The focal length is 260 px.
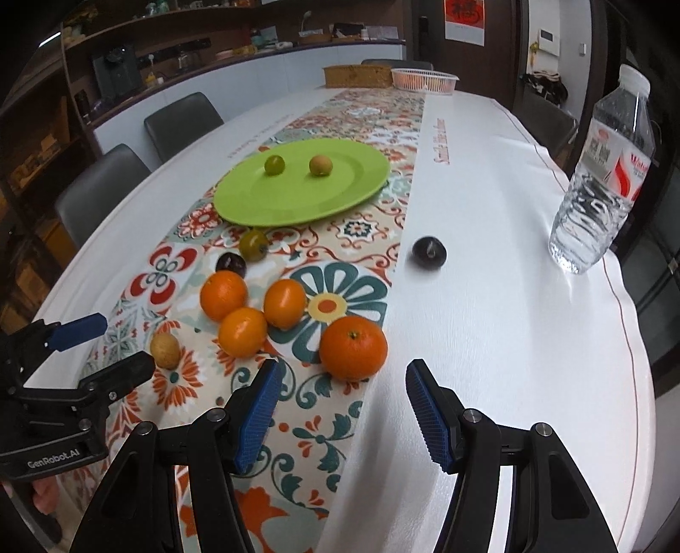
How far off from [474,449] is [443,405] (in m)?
0.02

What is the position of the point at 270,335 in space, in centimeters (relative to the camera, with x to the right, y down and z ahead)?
(-5.3, 3.1, 18.4)

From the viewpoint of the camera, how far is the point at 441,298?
192 millimetres

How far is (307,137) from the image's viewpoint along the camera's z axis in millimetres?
423

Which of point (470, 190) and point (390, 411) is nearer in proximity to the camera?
point (390, 411)

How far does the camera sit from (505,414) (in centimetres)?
13.4

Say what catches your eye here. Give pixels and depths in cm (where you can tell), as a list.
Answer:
- tan fruit (165, 350): 15.8 cm
- green plate (298, 204): 27.0 cm
- water bottle (604, 187)

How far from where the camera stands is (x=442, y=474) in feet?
0.39

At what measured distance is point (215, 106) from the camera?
100.8 centimetres

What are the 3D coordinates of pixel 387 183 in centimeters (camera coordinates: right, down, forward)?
(5.2, -13.3, 29.5)

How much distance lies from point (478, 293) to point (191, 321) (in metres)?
0.24

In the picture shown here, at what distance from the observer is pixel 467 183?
291 millimetres

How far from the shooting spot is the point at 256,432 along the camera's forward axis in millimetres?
80

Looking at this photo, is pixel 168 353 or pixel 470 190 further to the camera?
pixel 470 190

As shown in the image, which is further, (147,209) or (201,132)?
(201,132)

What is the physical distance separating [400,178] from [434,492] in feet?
1.05

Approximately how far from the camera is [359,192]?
25.4 cm

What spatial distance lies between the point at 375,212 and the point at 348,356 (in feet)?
0.56
